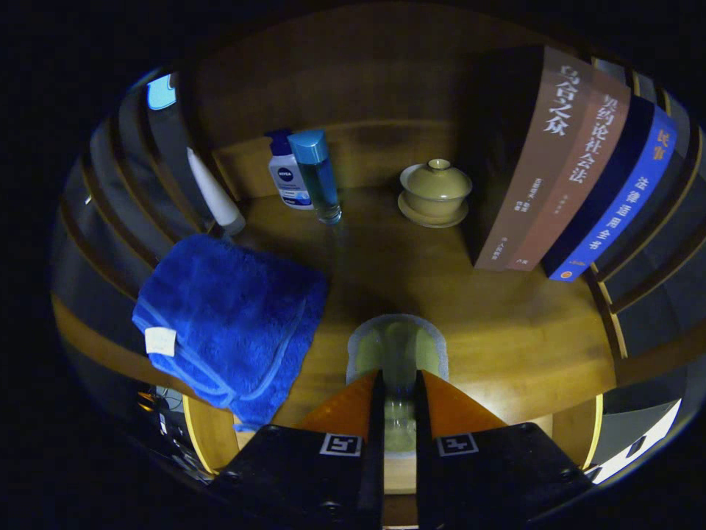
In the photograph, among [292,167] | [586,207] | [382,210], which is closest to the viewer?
[586,207]

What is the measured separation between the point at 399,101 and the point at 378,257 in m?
0.211

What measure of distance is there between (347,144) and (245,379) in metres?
0.307

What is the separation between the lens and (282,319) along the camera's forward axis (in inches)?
7.09

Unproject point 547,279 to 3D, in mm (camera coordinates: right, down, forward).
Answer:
(217, 17, 207)

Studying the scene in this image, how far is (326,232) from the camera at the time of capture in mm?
297

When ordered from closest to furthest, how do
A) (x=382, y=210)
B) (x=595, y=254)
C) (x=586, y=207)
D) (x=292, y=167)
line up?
(x=586, y=207) < (x=595, y=254) < (x=292, y=167) < (x=382, y=210)

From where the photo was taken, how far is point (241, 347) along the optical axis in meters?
0.162

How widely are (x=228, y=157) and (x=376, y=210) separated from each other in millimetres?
247

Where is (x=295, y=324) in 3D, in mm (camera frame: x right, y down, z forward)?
(-51, 57, 198)

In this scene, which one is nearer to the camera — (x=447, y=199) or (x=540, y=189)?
(x=540, y=189)

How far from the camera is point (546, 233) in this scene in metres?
0.164

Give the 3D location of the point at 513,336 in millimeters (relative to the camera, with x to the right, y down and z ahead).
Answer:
(148, 77, 180)

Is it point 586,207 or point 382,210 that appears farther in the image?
point 382,210

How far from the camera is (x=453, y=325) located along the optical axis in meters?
0.201

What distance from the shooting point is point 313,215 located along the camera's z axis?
0.321m

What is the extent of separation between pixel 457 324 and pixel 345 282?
12.2 cm

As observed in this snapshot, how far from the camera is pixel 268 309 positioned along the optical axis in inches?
7.06

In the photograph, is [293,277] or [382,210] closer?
[293,277]

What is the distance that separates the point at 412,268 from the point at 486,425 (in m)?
0.200

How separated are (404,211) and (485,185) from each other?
0.346 ft

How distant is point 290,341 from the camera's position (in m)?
0.194

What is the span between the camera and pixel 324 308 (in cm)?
23.3
